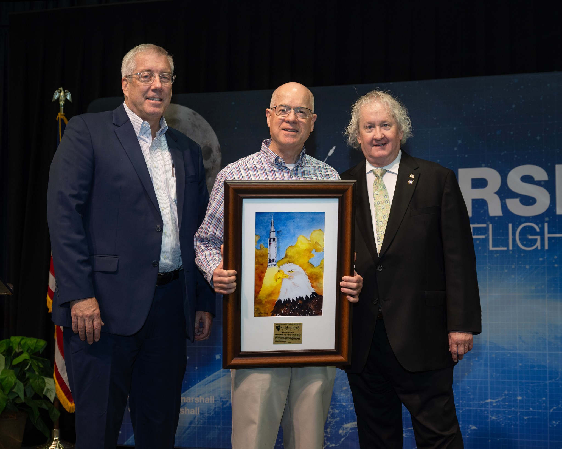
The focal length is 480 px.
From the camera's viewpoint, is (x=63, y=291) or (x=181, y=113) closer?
(x=63, y=291)

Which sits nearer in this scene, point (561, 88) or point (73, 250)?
point (73, 250)

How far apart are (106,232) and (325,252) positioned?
3.01 ft

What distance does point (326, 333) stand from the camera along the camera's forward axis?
188 cm

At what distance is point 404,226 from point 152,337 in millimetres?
1219

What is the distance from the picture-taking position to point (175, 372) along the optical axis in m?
2.15

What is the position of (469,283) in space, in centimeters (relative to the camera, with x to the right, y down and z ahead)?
(84, 26, 211)

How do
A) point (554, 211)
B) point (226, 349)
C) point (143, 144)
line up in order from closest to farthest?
point (226, 349), point (143, 144), point (554, 211)

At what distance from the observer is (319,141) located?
3.43 meters

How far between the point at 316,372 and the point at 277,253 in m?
0.52

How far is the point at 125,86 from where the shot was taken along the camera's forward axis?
2.21 metres

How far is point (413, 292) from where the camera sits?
6.87 ft

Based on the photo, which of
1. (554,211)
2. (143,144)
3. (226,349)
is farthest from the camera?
(554,211)

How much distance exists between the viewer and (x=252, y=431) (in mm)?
1905

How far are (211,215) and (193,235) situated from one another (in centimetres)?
20

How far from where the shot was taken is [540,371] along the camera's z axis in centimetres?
307

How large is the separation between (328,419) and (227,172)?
2136 millimetres

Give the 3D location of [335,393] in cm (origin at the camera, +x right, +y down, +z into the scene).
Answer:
(38, 119, 335)

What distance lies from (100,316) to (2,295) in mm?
2932

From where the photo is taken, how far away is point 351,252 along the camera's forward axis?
1.85 meters

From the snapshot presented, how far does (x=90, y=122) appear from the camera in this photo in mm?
2094

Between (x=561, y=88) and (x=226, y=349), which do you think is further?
(x=561, y=88)

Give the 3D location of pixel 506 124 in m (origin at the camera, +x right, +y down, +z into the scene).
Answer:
(1.52, -0.68, 3.21)
